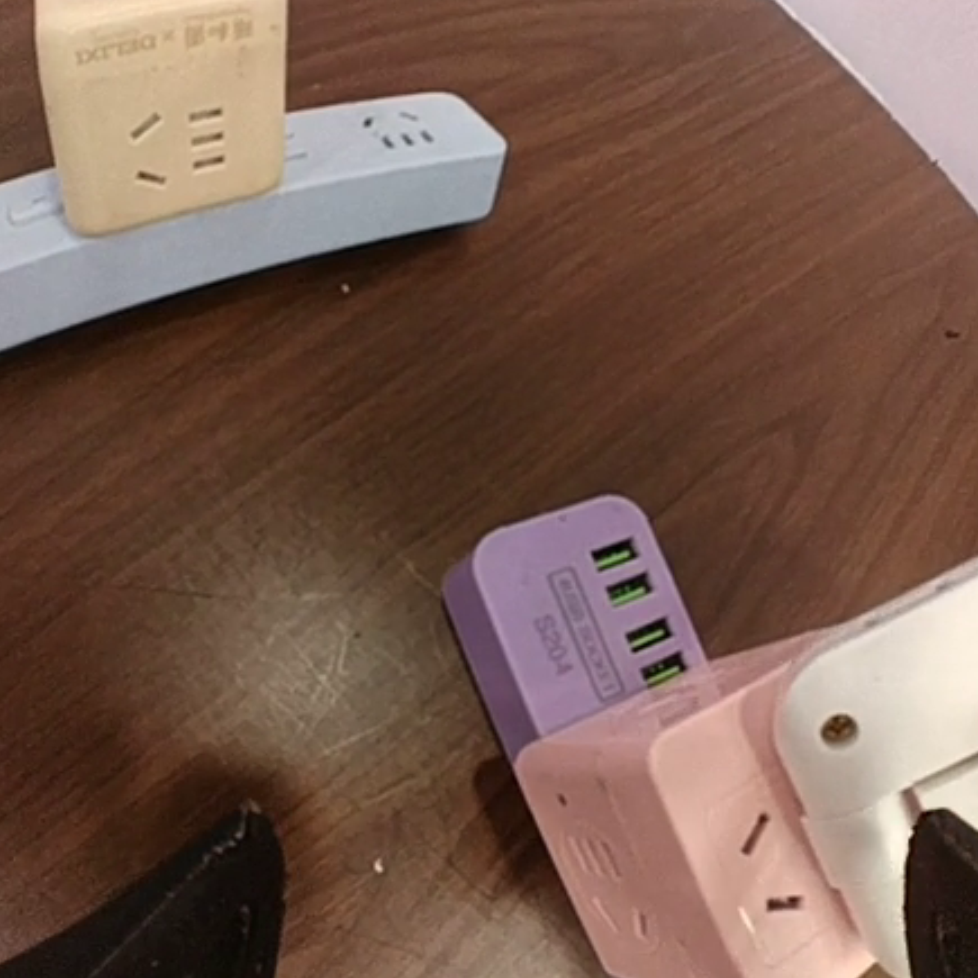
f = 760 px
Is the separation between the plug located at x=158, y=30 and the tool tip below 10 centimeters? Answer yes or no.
No
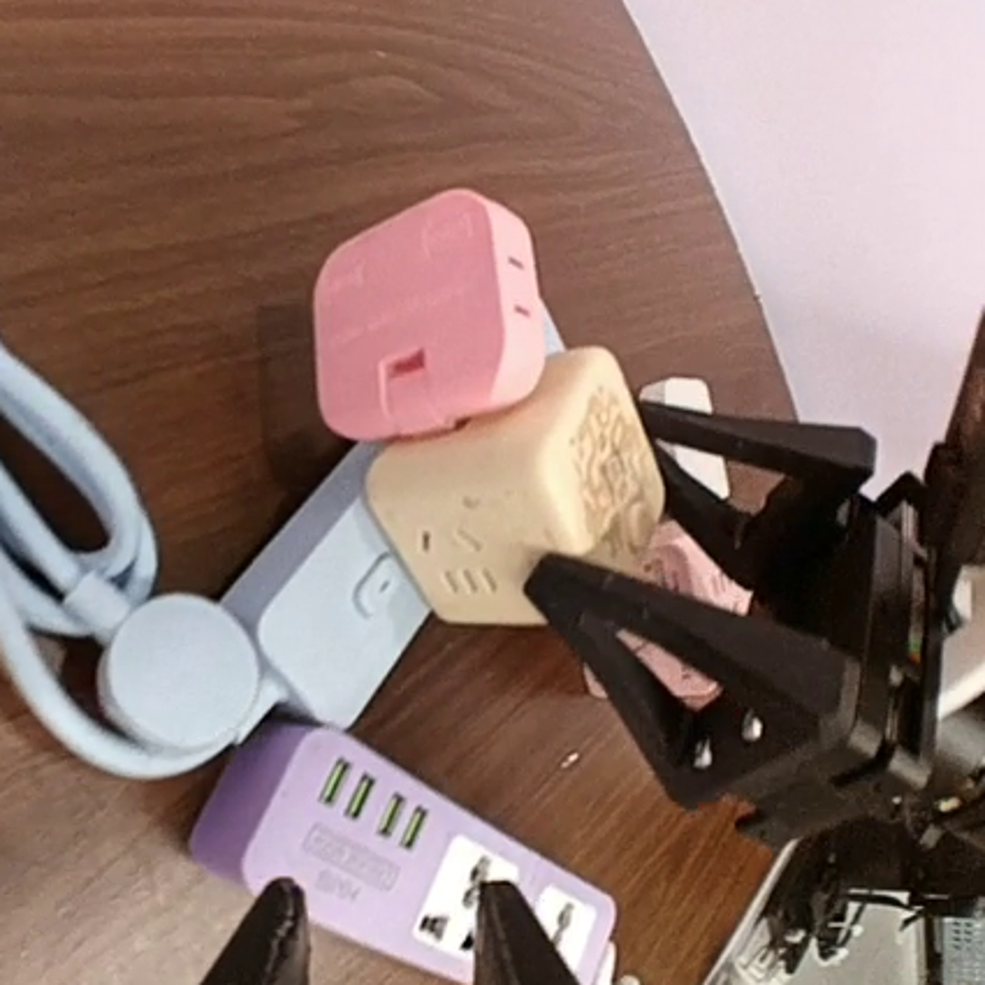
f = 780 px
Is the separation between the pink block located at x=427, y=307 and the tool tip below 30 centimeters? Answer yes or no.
Yes
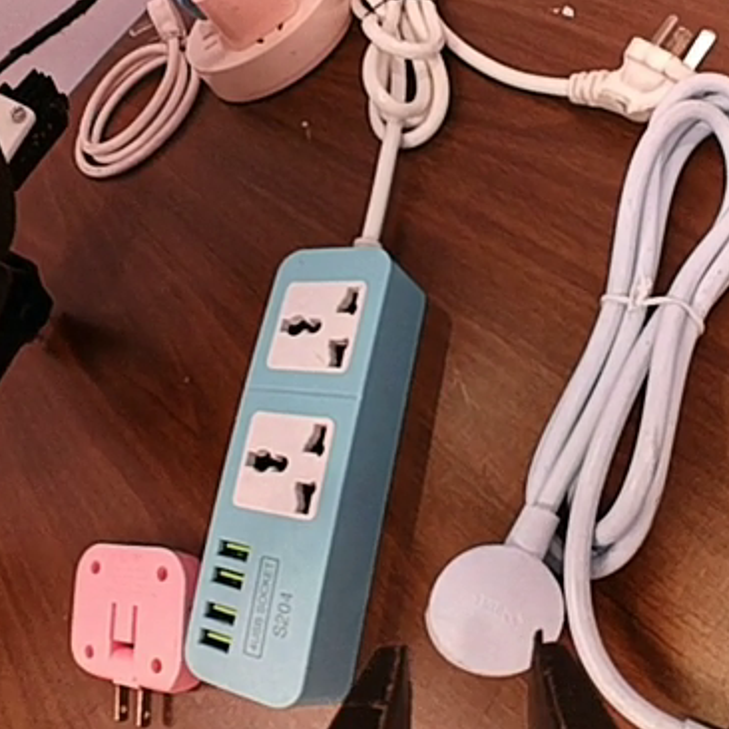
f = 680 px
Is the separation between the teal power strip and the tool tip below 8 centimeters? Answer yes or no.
No
